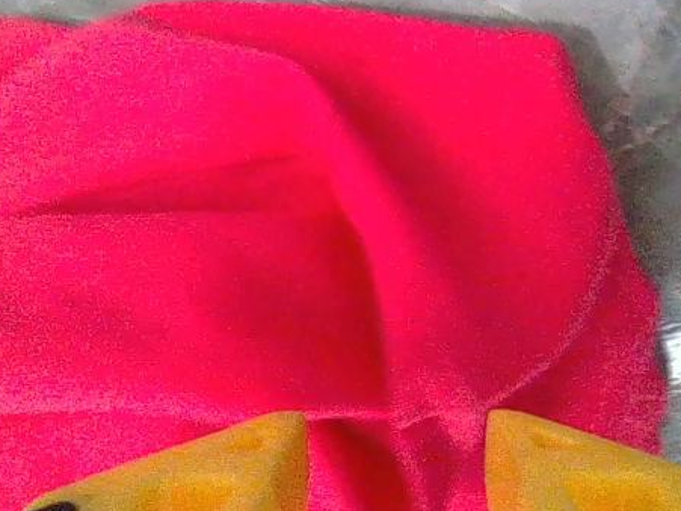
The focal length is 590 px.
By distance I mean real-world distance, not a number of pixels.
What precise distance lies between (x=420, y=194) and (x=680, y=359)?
2.72 inches

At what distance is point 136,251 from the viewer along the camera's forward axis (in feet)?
0.387

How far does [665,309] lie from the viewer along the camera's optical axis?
11.9 cm

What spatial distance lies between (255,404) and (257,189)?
0.044 meters

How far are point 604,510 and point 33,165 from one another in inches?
4.90

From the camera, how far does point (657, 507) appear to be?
0.219ft

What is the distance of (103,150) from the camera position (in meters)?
0.128

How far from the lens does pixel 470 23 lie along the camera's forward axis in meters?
0.119

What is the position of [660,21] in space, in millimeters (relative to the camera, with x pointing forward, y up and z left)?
(100, 43, -59)

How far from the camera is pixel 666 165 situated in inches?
4.29

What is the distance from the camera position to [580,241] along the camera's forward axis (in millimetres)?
100

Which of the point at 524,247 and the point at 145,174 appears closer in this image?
the point at 524,247

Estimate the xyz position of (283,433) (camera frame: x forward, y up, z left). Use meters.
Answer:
(0.084, -0.024, 0.008)

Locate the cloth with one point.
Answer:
[209,206]

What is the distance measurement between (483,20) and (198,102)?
0.202 feet

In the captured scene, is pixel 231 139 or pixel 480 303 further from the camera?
pixel 231 139

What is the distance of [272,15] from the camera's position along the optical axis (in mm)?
133
